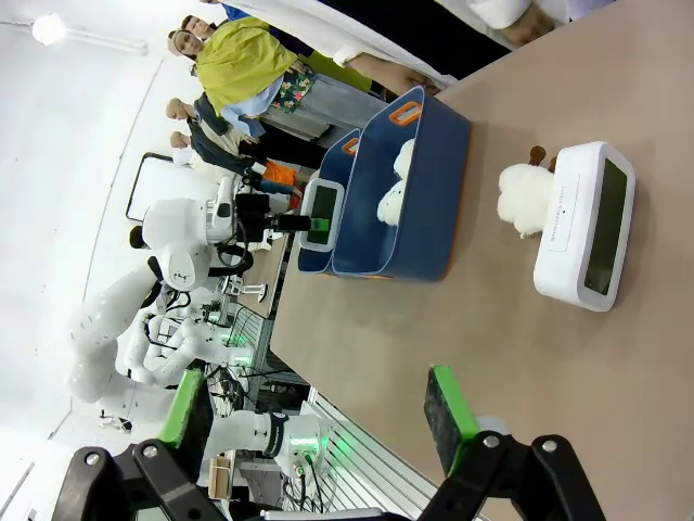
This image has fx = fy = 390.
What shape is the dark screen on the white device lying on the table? A long rectangle
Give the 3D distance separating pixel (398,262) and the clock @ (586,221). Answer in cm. 25.7 centimetres
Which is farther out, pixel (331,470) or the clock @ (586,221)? pixel (331,470)
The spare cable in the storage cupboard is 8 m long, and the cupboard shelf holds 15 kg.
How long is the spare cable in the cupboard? The spare cable is 8 m long.
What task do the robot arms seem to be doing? They seem to be sorting plush toys and white devices with screens into blue bins.
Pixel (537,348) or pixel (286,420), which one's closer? pixel (537,348)
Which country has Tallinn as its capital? Tallinn is the capital of Estonia.
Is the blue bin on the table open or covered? The blue bin is open at the top.
